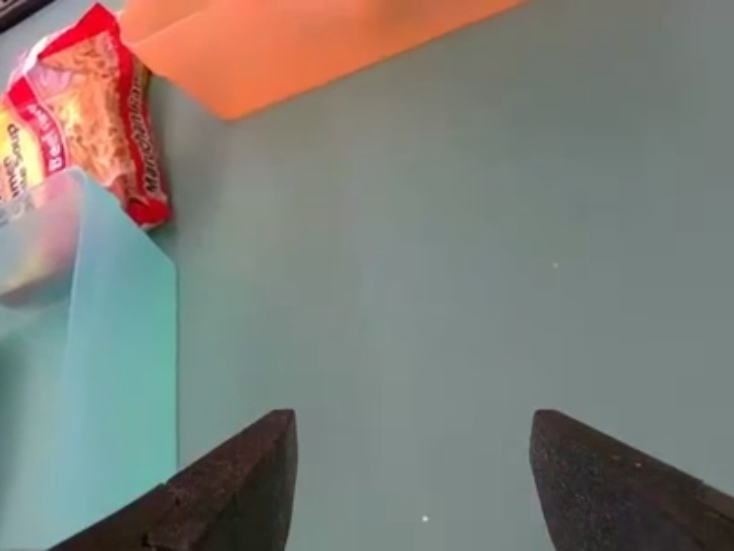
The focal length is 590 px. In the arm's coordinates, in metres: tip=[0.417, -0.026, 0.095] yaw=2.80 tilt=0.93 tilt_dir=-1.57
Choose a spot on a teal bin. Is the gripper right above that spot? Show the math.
Teal bin: at (49, 280)
Spot straight below the gripper: (520, 526)
Offset right in the image: about -0.228 m
Offset up in the image: about 0.142 m
Image right, in the arm's axes = (cos(yaw), sin(yaw)) = (cos(2.80), sin(2.80)) = (-0.942, 0.335)
Image up, in the arm's axes = (-sin(yaw), cos(yaw)) = (-0.335, -0.942)
Move = offset right * image right + offset up * image up = -0.228 * (-0.942, 0.335) + 0.142 * (-0.335, -0.942) = (0.167, -0.210) m
Target = tip + move = (0.417, -0.026) + (0.167, -0.210) = (0.584, -0.236) m
Distance to move = sqrt(0.167^2 + (-0.210)^2) = 0.268 m
Lined up (within 0.02 m)? 0.268 >= 0.02, so no
